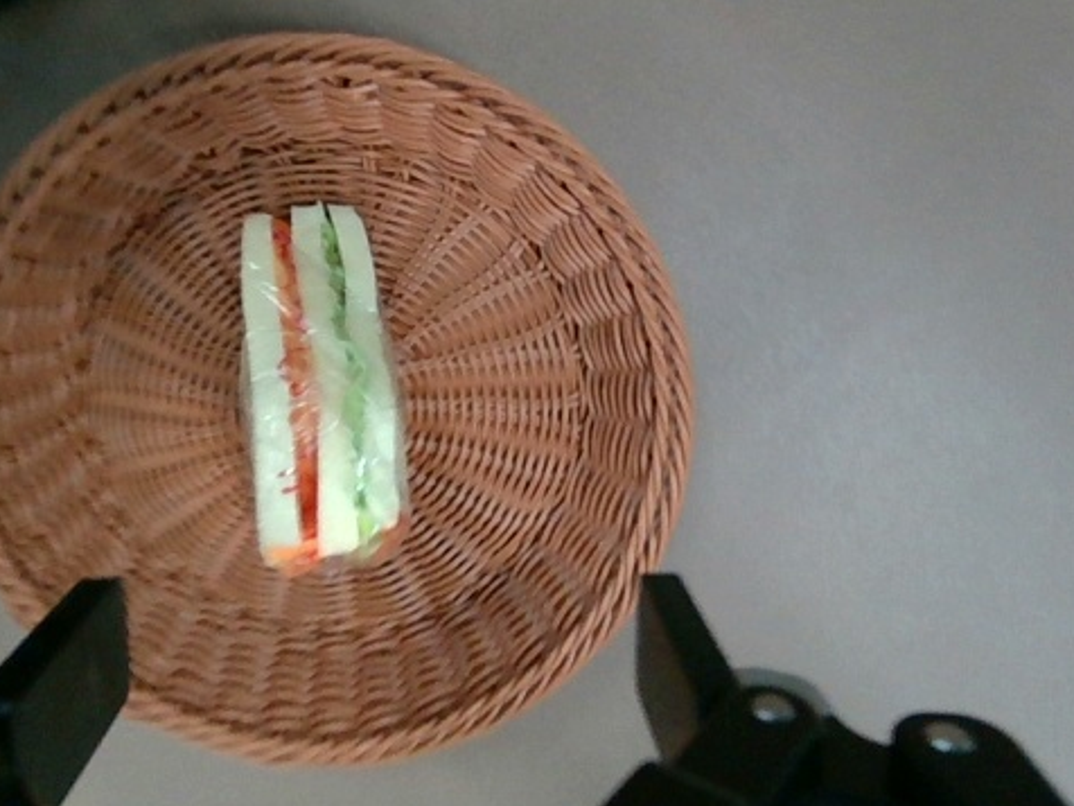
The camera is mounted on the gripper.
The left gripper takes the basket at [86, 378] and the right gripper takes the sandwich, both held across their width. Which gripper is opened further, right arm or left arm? left arm
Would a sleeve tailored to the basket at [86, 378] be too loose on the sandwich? yes
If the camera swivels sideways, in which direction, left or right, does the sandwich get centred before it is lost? left
